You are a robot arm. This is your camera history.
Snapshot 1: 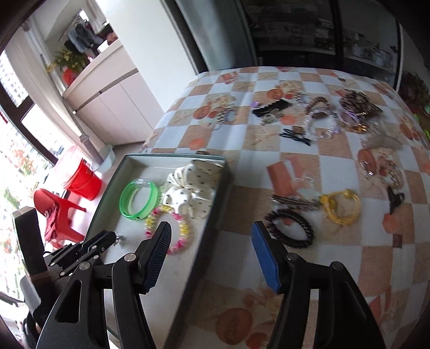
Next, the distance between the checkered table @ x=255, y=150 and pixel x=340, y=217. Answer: 161 millimetres
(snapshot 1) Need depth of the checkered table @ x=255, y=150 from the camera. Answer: 252 millimetres
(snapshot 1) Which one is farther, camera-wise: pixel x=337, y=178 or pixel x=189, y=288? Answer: pixel x=337, y=178
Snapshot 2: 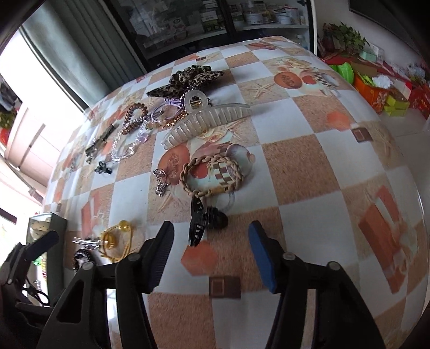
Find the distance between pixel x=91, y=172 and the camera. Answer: 236 millimetres
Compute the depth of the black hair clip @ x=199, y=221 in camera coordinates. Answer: 127 millimetres
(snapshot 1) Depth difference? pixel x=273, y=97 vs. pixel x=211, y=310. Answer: 161 millimetres
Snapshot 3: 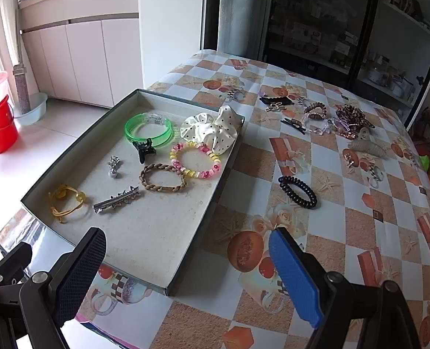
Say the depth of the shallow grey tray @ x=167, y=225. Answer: 254 millimetres
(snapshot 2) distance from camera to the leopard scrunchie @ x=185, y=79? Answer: 210 millimetres
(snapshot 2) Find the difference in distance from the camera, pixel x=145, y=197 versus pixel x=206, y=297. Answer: 62 millimetres
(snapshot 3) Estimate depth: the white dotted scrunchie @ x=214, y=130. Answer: 320 millimetres
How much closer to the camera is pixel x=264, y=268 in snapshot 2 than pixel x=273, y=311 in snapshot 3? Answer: 128 millimetres
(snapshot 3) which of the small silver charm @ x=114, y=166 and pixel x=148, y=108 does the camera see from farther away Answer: pixel x=148, y=108
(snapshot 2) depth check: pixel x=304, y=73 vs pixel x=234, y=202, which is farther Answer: pixel x=304, y=73
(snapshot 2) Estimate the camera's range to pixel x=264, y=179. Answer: 143 millimetres
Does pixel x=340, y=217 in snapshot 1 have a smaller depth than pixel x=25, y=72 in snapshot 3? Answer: yes
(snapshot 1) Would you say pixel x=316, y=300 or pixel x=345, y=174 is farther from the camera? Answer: pixel x=345, y=174
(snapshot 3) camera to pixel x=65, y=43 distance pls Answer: 943 millimetres
